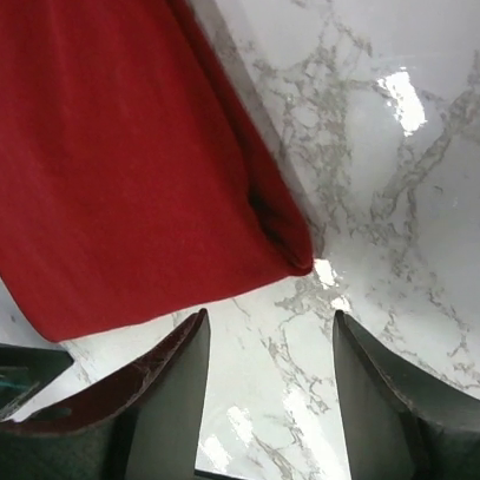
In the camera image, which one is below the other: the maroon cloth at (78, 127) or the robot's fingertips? The robot's fingertips
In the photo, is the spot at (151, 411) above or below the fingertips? Below
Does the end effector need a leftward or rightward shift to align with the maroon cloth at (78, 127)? Left
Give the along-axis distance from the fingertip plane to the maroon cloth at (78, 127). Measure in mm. Approximately 83 millimeters
